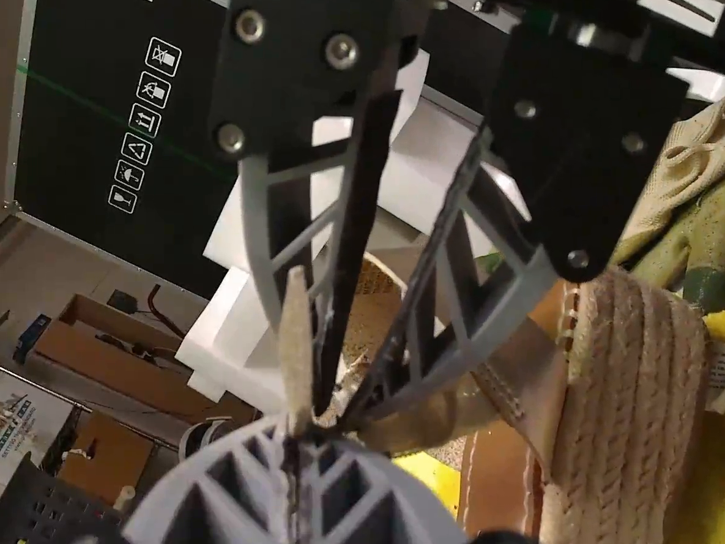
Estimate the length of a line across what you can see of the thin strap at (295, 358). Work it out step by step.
Actual size ≈ 3.4 cm
Edges: (292, 270), (299, 434)
Apparent size = √((299 - 292)² + (434 - 270)²) = 164 px
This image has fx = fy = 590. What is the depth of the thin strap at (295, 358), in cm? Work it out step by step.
Depth = focal length × actual size / apparent size = 590 × 3.4 / 164 = 12.2 cm
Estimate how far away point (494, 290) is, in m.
0.105
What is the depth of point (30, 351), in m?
2.848
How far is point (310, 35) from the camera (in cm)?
9.1
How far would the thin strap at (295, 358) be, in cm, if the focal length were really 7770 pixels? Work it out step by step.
Depth = focal length × actual size / apparent size = 7770 × 3.4 / 164 = 161.1 cm
